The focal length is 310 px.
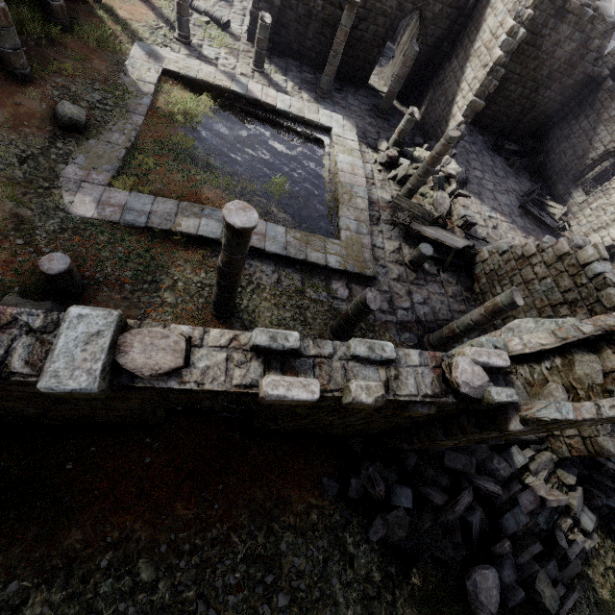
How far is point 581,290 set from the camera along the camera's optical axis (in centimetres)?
882

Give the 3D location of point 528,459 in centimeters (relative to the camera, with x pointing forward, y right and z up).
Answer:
(806, 578, -399)

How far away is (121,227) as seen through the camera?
8547 mm

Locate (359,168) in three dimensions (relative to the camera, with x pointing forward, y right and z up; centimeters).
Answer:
(1343, 229, 606)

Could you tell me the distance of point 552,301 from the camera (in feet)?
31.3

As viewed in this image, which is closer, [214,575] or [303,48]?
[214,575]

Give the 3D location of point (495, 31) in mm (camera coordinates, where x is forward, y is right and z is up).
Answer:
(13555, 8281, 12178)

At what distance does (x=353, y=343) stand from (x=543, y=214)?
62.9 ft

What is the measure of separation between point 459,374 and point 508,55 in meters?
16.4

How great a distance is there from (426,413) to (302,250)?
22.9 feet

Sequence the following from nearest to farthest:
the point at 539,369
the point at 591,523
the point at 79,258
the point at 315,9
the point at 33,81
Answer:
the point at 539,369 → the point at 79,258 → the point at 591,523 → the point at 33,81 → the point at 315,9

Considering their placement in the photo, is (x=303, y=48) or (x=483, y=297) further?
(x=303, y=48)

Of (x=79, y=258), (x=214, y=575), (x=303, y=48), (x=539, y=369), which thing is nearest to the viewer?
(x=539, y=369)

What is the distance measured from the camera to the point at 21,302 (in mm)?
6582

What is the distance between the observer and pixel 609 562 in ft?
27.9

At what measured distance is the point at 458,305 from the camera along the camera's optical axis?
11.9 m

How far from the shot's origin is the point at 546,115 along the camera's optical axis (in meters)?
20.1

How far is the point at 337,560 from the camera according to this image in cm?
629

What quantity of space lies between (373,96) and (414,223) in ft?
33.8

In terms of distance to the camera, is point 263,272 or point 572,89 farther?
point 572,89

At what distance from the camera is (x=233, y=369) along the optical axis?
3393 millimetres

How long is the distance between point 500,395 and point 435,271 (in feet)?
29.9

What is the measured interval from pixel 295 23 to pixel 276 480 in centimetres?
2063
